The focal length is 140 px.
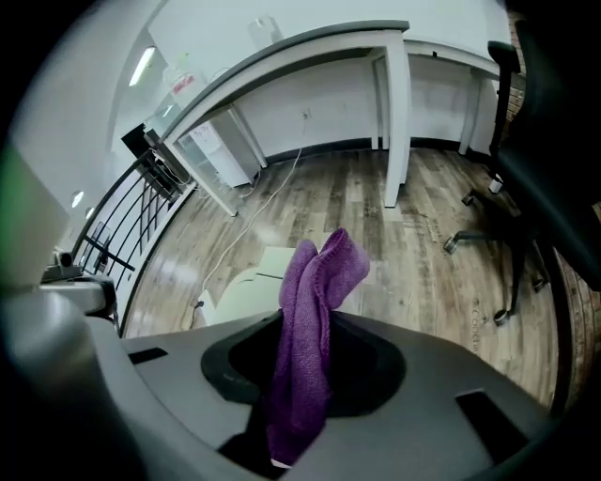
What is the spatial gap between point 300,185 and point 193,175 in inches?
29.13

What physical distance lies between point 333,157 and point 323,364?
1341 millimetres

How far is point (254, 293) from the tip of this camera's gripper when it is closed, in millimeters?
107

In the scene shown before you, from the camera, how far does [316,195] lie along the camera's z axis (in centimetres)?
88.9

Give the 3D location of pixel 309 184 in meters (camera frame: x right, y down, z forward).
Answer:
(0.046, -0.415, 0.985)

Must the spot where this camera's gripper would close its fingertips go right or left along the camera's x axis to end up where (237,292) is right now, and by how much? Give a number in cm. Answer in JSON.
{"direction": "left", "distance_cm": 9.4}

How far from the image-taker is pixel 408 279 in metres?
0.47

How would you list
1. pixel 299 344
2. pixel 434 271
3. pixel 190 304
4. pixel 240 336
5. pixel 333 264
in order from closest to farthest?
1. pixel 240 336
2. pixel 299 344
3. pixel 333 264
4. pixel 434 271
5. pixel 190 304

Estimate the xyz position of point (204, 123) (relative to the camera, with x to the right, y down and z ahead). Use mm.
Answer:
(-792, -952, 806)

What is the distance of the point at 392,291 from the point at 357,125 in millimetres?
1225

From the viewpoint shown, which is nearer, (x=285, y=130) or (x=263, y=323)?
(x=263, y=323)

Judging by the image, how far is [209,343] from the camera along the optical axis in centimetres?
4.8

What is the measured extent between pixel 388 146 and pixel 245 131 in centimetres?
127.9

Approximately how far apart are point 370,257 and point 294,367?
0.57m

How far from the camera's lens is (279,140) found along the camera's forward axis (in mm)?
1185

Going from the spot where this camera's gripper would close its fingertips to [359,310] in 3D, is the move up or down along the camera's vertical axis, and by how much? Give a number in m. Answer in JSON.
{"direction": "down", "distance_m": 0.198}

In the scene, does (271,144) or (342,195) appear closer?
(342,195)

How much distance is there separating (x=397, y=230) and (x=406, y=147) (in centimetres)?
42.7

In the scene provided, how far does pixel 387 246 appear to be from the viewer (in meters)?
0.57

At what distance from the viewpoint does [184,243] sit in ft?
3.83

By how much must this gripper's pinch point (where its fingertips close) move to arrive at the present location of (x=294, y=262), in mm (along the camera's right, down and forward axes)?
(0, -35, 14)

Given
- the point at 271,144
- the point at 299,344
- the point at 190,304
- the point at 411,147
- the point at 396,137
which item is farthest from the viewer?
the point at 271,144

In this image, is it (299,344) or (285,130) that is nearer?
(299,344)

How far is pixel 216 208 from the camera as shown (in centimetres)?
129.7

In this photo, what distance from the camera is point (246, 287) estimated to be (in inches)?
7.88

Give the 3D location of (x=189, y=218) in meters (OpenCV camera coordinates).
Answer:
(-1.383, -0.288, 1.451)

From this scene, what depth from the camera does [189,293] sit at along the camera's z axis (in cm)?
79.2
